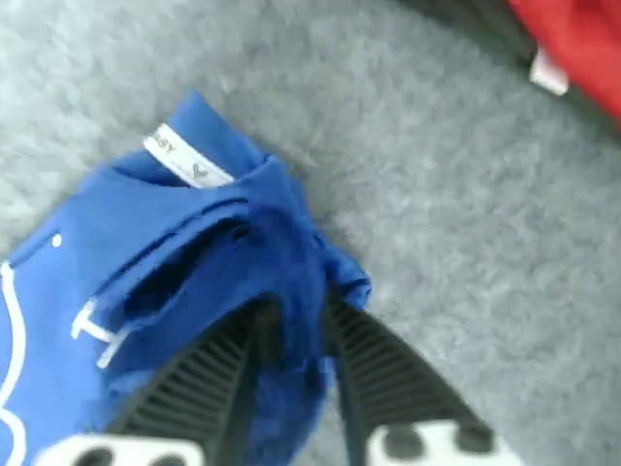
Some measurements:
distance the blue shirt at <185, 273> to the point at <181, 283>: 0.004 metres.
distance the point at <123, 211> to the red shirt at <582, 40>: 0.147 metres.
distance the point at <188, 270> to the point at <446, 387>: 0.093 metres.
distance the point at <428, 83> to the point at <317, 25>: 0.047 metres.
